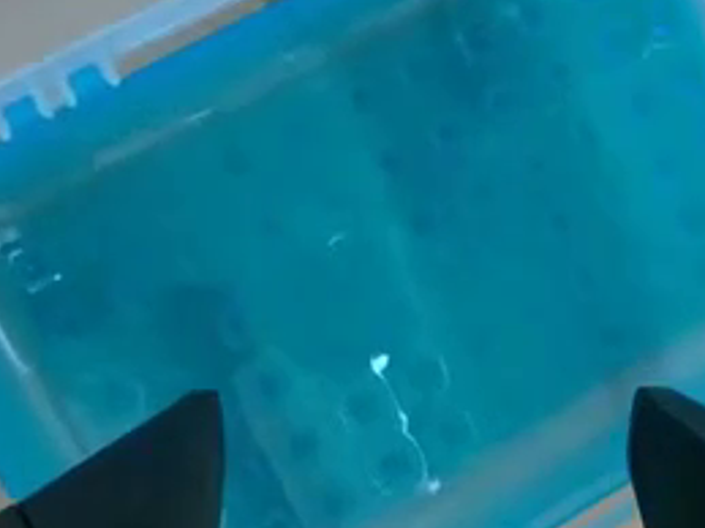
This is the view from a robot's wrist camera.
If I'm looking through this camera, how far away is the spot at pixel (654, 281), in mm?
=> Estimated at 238 millimetres.
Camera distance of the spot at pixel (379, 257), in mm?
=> It's roughly 220 millimetres from the lens.
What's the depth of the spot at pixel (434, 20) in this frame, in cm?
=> Close to 22.0 centimetres.
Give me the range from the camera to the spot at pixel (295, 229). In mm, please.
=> The spot at pixel (295, 229) sits about 215 millimetres away.
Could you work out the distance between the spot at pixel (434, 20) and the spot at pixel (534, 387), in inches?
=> The distance is about 3.8 inches.
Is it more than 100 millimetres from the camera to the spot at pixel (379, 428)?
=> Yes
